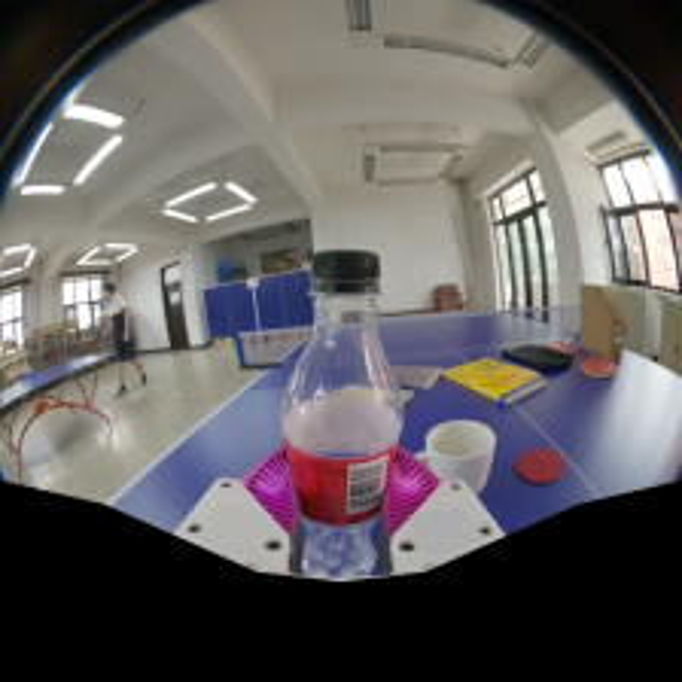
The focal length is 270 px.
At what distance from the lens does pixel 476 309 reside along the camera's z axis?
6.139 m

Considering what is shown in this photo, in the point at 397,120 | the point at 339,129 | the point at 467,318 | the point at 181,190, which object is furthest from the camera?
the point at 181,190

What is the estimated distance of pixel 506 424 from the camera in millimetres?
434

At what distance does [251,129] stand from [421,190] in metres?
4.898

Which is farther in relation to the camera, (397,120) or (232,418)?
(397,120)

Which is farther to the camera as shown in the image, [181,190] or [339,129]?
[181,190]

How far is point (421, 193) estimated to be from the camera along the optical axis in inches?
224.44

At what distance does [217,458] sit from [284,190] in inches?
255.93

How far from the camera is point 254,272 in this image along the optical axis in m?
8.712

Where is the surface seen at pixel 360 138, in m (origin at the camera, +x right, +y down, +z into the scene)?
(0.324, -3.369, 3.490)

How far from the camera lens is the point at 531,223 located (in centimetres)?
358.0

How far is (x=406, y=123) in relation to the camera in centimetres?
295.6

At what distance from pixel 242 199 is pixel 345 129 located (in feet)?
11.591

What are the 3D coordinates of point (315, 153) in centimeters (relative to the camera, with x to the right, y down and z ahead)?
(-47.3, -335.1, 391.2)

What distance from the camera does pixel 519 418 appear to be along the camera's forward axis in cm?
43.9

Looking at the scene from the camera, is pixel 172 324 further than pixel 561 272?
Yes

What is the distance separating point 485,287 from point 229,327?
6694mm

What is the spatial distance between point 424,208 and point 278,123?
15.151 feet

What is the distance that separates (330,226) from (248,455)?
234.78 inches

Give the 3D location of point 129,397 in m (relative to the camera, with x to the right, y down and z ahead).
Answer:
(-3.615, 0.977, 3.349)

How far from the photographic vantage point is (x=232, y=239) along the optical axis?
8479mm

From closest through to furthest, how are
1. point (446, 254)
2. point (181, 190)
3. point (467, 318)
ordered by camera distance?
point (467, 318)
point (181, 190)
point (446, 254)

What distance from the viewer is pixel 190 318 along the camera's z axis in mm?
6934
